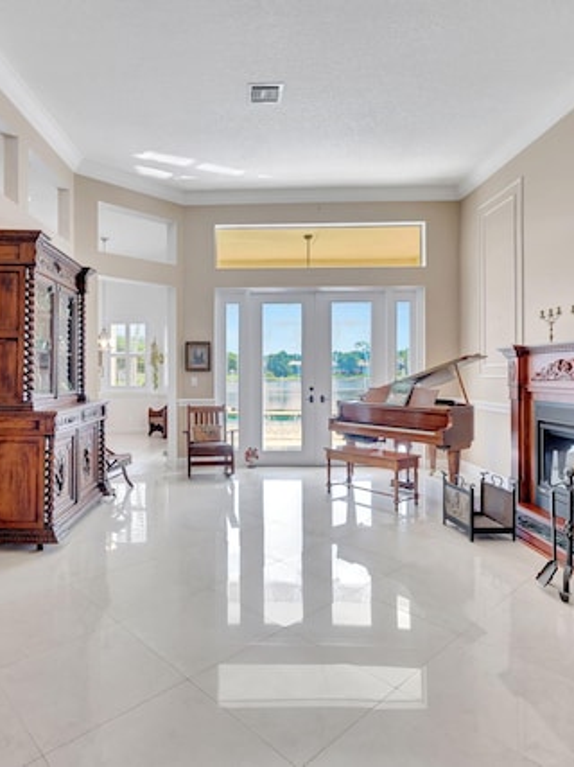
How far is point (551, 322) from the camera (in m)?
4.436
